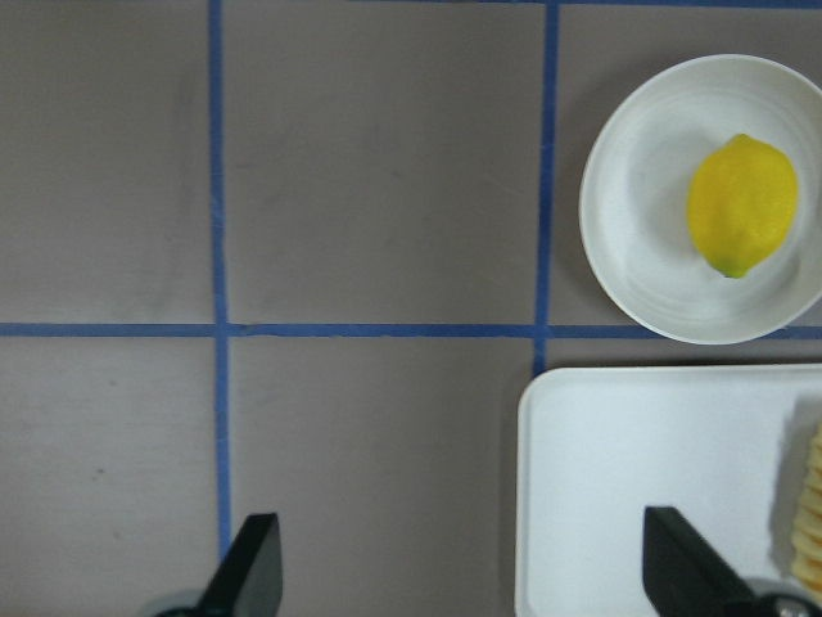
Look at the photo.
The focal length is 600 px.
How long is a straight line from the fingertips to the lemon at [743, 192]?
327 mm.
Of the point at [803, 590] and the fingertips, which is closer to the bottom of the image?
The point at [803, 590].
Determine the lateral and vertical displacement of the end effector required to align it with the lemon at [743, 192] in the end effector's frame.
199 mm right; 107 mm up.
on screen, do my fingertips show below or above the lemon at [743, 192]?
Below.
